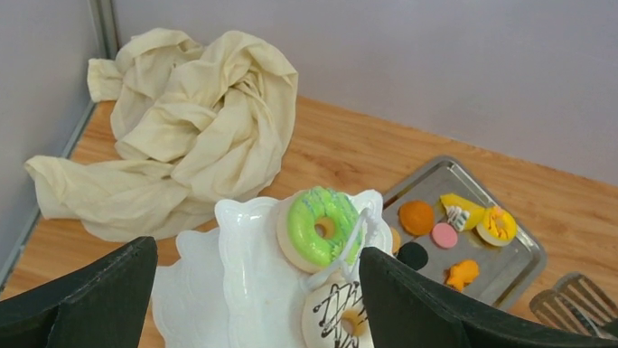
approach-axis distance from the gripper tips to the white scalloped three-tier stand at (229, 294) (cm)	5.1
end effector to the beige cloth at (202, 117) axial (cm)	36.8
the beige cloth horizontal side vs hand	left
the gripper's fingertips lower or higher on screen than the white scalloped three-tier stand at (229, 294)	higher
